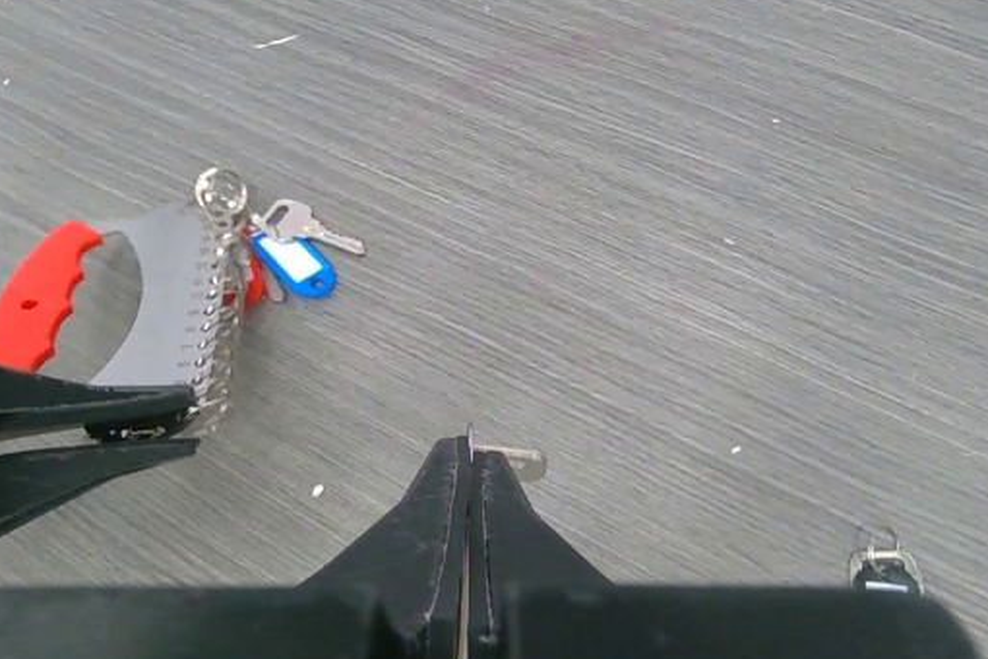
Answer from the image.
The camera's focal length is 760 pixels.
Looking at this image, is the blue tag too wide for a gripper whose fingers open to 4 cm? no
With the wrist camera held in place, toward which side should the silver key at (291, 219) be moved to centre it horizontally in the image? right
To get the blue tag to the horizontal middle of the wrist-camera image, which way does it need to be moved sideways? right
